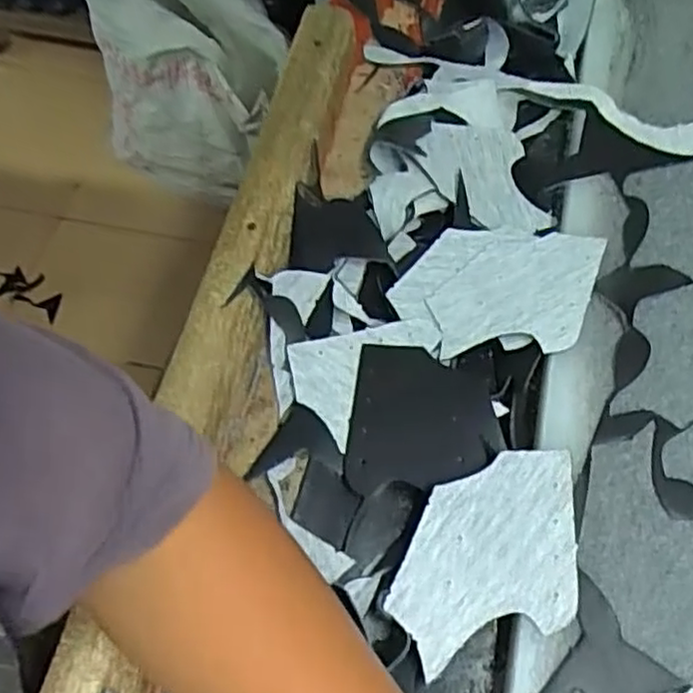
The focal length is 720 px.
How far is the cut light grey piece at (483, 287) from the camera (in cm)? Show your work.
Opposite edges: (387, 292), (589, 299)
Actual size ~ 14.4 cm
Size in pixels = sqrt((589 - 387)**2 + (299 - 292)**2) = 202 px
Distance from the camera = focal length * actual size / size in pixels = 720 * 14.4 / 202 = 51.3 cm
